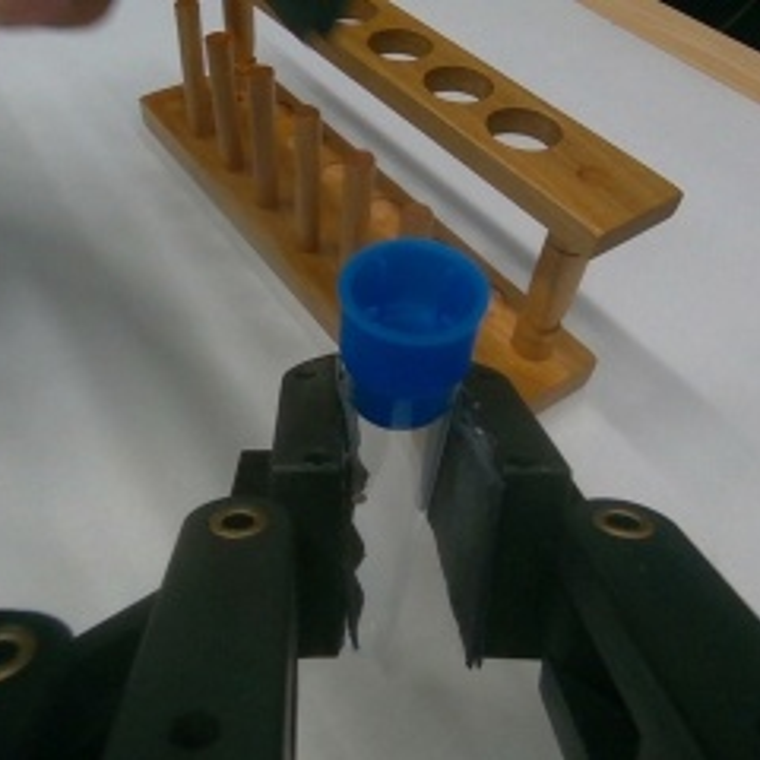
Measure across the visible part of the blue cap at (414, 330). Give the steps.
Actual size ≈ 2.0 cm
Endpoints: (414, 239), (414, 425)
Size in the image = 425 − 239 = 186 px
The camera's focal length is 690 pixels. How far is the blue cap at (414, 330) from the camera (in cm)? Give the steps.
Depth = focal length × actual size ÷ size in the image = 690 × 2.0 ÷ 186 = 7.4 cm
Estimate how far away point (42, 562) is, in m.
0.205
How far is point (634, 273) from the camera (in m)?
0.292
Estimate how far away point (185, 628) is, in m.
0.056
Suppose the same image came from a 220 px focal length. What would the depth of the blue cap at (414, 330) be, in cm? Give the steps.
Depth = focal length × actual size ÷ size in the image = 220 × 2.0 ÷ 186 = 2.4 cm
